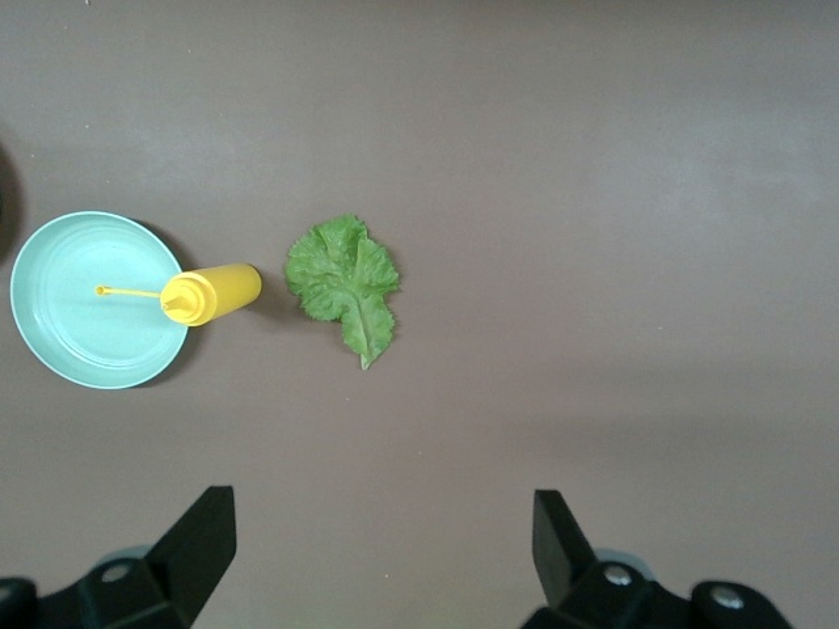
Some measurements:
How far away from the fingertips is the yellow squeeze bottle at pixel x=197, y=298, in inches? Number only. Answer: 12.9
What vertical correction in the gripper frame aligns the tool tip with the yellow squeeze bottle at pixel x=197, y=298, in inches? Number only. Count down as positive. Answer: -1.8
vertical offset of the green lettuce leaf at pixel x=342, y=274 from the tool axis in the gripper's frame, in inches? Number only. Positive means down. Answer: -2.4
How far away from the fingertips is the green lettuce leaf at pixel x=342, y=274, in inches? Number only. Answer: 16.5
